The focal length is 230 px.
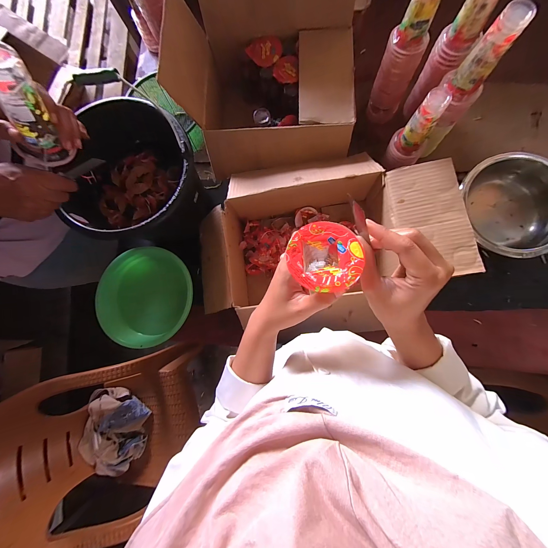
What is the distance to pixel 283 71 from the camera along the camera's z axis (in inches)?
20.69

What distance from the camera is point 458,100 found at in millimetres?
441

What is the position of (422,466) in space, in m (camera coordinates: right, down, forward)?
(0.100, 0.130, 0.156)

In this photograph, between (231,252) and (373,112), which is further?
(373,112)

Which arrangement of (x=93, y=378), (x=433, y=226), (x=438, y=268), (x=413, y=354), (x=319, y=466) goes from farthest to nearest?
(x=93, y=378), (x=433, y=226), (x=413, y=354), (x=438, y=268), (x=319, y=466)

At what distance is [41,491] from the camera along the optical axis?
0.818 meters

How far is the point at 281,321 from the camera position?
0.253m

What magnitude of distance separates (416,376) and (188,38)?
2.381 feet

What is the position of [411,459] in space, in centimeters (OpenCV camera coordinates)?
(9.5, 12.8, 16.0)

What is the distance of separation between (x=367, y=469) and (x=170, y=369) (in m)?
0.992

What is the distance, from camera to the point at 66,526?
1.002m

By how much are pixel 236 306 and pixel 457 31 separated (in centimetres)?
64.7

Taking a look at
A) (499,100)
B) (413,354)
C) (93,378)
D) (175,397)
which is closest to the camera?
(413,354)

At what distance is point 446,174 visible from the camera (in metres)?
0.437

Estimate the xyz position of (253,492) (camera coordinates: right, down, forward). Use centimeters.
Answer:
(-1.5, 15.7, 16.6)

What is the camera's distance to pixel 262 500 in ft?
0.531

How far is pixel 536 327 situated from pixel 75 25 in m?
2.835

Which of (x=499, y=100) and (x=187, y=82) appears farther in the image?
(x=499, y=100)

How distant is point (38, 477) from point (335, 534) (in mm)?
1259

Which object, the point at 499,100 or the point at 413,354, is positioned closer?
the point at 413,354

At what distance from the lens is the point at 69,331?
3.722 ft

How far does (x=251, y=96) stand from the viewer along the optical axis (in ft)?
1.942

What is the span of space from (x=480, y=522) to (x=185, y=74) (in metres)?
0.714
